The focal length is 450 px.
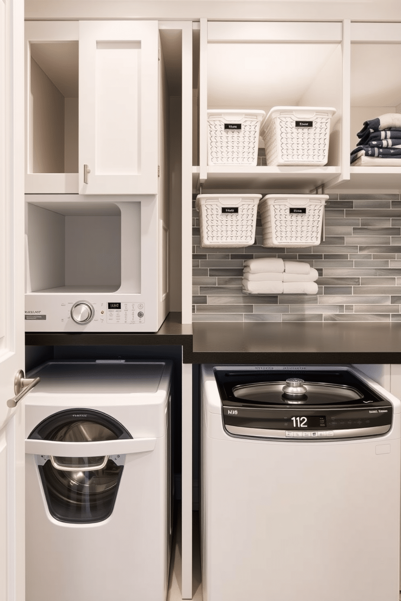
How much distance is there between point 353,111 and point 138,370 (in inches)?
66.3

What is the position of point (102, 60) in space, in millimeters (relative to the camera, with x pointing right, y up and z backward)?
(-360, 881, -1635)

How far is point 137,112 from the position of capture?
163cm

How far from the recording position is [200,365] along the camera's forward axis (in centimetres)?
197

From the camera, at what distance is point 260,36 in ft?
5.65

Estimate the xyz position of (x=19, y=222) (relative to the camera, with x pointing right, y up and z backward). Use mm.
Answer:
(-450, 195, -1107)

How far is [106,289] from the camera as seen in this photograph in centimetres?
182

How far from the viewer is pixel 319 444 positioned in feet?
4.29

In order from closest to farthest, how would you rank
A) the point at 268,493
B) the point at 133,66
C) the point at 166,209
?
the point at 268,493 < the point at 133,66 < the point at 166,209

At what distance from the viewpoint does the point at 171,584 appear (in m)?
1.70

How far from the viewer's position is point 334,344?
5.34 ft

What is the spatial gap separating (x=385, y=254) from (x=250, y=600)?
1697 mm

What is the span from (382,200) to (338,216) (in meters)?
0.24

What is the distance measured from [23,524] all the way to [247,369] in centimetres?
93

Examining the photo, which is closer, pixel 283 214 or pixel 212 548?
pixel 212 548

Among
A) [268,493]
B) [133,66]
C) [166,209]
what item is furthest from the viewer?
[166,209]

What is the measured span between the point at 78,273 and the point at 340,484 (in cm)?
150

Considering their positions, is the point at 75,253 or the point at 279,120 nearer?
the point at 279,120

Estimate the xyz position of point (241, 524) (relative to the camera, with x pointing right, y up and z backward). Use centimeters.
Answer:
(12, -67, -133)

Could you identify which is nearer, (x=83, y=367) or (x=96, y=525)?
(x=96, y=525)

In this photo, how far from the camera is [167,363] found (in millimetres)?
1967

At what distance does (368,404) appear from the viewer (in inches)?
53.0

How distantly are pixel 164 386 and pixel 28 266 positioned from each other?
0.68 metres
